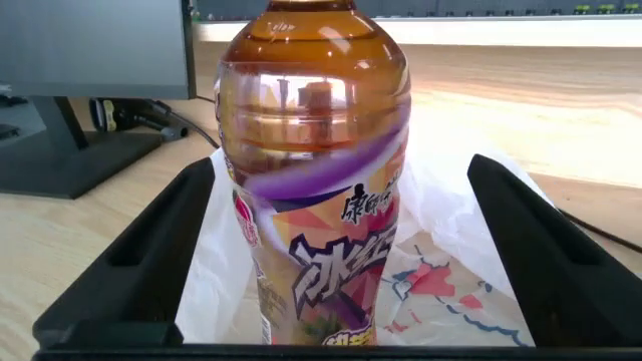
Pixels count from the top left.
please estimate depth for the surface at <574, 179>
The distance from the camera to the surface at <574, 179> is 0.409 m.
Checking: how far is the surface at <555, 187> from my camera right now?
The camera is separated from the surface at <555, 187> by 0.397 m.
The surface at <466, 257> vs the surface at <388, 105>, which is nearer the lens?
Between the surface at <466, 257> and the surface at <388, 105>, the lens is nearest to the surface at <388, 105>.
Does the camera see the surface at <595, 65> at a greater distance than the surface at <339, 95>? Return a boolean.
True
